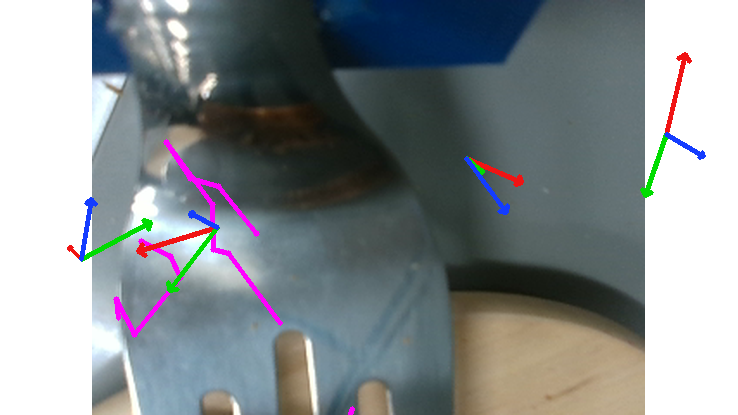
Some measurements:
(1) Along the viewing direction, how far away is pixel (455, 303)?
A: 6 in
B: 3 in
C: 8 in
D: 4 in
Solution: D
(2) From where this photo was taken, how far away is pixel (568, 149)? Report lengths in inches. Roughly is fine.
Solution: 4 in.
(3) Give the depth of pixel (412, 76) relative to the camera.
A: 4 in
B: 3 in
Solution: A
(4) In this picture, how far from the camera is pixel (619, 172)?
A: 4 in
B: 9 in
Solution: A
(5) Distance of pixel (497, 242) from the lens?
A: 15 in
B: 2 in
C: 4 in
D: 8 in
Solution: C
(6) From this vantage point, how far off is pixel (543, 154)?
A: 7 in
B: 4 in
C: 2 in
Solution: B
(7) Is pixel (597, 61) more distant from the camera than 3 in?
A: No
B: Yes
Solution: B
